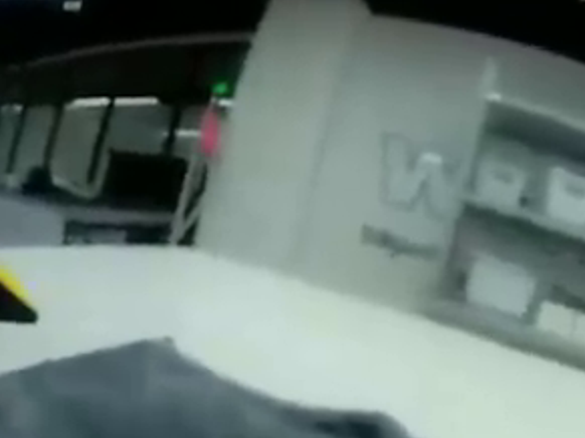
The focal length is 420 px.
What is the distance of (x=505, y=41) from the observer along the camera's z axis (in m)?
2.53

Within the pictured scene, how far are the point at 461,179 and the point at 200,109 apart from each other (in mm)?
2644

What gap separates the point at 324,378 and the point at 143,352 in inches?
7.48

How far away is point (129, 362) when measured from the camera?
330mm

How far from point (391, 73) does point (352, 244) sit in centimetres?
121.0

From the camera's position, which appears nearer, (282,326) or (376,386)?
(376,386)

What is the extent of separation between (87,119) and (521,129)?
4.16 m

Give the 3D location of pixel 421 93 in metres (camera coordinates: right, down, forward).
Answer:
(0.821, -0.871, 2.695)

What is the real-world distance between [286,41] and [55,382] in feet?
9.65

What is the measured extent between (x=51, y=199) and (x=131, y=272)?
1.81m

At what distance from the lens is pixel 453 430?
1.157 feet

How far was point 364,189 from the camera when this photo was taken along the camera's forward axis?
108.63 inches

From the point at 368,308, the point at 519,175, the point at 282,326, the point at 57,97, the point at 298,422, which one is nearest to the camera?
the point at 298,422

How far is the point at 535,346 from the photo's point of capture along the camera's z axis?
6.948 feet

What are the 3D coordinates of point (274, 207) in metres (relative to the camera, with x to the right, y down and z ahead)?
(-0.116, -0.074, 2.791)

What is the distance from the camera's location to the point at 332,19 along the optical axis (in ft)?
9.08

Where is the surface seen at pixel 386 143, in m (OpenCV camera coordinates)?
(0.600, -0.508, 2.738)

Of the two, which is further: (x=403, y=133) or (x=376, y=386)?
(x=403, y=133)

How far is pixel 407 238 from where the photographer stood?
2652 mm

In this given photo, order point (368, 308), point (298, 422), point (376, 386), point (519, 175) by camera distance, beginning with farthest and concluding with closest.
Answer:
1. point (519, 175)
2. point (368, 308)
3. point (376, 386)
4. point (298, 422)

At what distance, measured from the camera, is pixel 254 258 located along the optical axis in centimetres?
281.5

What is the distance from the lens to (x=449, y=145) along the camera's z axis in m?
2.61

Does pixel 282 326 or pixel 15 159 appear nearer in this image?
pixel 282 326
